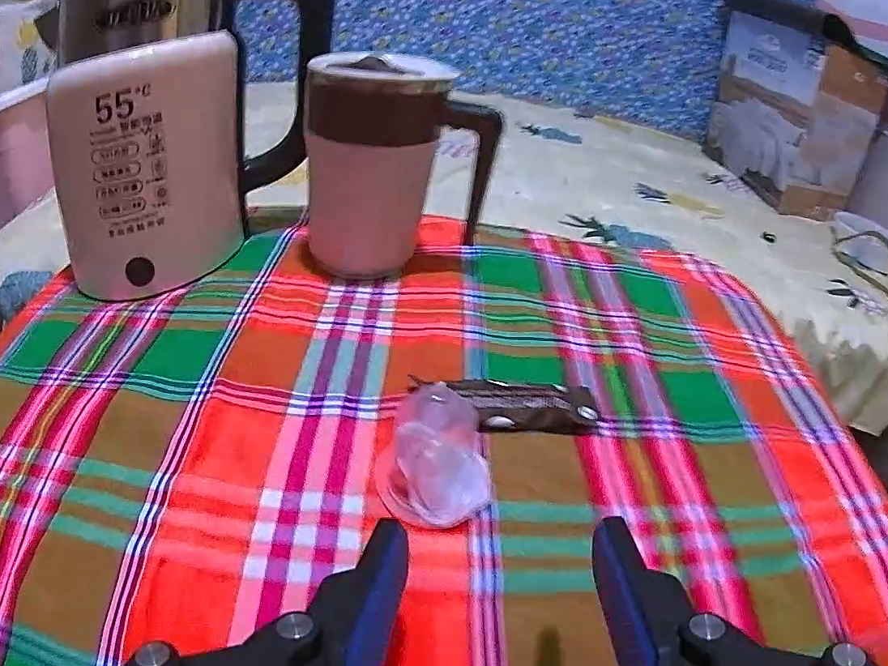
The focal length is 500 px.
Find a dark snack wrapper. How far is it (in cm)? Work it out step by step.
Location: (533, 406)
Opposite edges: (521, 433), (523, 383)
Span in pixels = √((523 - 521)² + (433 - 383)²) = 50 px
Real span ≈ 2.3 cm
Depth = focal length × real span / span in pixels = 500 × 2.3 / 50 = 23.0 cm
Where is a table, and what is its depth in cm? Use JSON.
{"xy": [99, 573], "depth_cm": 13.3}
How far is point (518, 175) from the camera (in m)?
0.752
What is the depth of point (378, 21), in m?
0.968
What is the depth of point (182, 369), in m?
0.216
